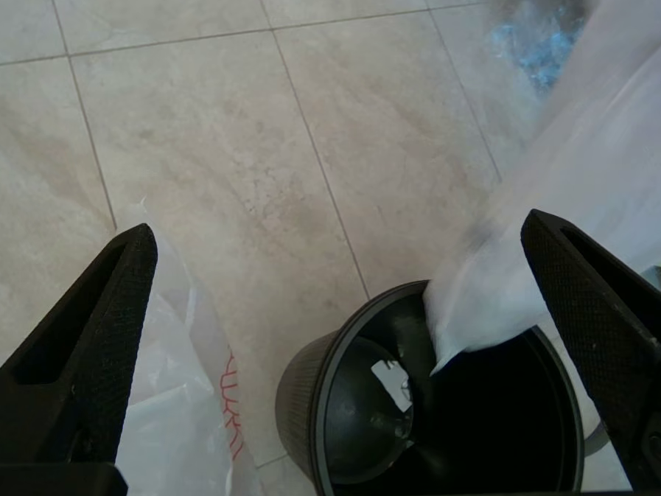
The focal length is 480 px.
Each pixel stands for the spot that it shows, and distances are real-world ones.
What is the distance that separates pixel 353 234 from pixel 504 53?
18.81 inches

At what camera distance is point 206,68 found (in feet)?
2.294

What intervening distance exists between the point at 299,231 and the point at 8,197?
1.242 feet

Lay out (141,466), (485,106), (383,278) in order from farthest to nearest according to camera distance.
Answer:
(485,106)
(383,278)
(141,466)

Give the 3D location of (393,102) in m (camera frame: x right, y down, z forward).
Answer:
(0.101, -0.239, 0.797)

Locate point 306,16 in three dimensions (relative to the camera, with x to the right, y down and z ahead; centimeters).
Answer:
(-3.9, -37.3, 77.6)

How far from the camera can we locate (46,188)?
592 mm

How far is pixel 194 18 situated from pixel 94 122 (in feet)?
0.731

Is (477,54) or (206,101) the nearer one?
(206,101)

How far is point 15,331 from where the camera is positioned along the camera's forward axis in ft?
1.752

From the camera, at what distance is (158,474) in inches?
14.27

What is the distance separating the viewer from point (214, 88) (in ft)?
2.286

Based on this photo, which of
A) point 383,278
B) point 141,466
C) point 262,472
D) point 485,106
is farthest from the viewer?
point 485,106

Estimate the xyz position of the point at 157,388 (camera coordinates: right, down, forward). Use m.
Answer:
(-0.141, 0.114, 0.380)

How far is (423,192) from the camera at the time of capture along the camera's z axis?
76.8 cm

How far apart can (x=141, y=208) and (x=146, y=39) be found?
0.254m

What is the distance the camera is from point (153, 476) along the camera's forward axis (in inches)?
14.09

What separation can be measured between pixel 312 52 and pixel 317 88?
62 mm

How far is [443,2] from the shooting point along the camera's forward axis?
0.880 meters

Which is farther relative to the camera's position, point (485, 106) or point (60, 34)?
point (485, 106)

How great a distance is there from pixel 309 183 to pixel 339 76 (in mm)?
191

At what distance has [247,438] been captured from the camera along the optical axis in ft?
1.951

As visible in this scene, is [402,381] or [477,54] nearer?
[402,381]
